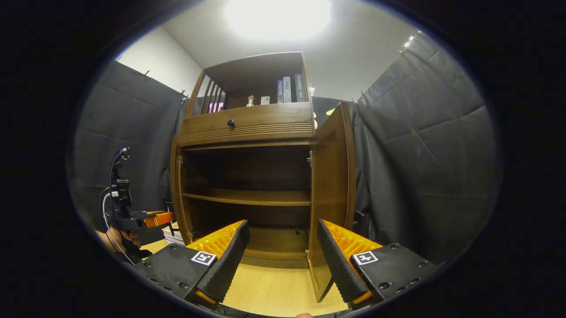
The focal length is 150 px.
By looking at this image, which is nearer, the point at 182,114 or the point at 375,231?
the point at 375,231

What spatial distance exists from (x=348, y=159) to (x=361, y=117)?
4.372 ft

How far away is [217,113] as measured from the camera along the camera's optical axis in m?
0.496

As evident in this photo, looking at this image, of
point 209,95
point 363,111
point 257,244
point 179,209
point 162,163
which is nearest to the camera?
point 179,209

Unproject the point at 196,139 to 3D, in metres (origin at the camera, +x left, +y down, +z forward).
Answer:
(0.352, -0.103, 0.486)

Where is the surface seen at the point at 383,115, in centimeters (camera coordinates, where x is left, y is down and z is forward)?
(-73.4, -38.8, 80.9)

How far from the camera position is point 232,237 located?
0.335ft

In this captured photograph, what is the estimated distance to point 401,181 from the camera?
25.97 inches

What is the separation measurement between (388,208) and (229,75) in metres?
1.461

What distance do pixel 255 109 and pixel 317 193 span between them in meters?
0.388

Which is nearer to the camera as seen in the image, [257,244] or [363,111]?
[257,244]

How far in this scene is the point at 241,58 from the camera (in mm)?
555

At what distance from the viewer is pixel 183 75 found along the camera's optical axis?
1.165 m

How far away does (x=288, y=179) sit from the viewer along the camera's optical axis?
84.3 centimetres

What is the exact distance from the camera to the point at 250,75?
0.712 metres

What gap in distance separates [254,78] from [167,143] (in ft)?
3.151

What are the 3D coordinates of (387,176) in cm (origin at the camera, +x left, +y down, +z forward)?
(-74.2, 11.5, 82.0)

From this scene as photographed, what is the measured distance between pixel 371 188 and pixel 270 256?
0.909 metres

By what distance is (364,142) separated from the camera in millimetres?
1152

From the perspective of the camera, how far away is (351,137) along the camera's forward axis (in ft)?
0.551

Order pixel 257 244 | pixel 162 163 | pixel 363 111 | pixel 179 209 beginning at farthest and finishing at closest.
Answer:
pixel 363 111 > pixel 162 163 > pixel 257 244 > pixel 179 209

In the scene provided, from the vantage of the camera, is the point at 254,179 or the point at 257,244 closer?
the point at 257,244

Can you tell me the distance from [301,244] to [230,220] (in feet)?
1.694
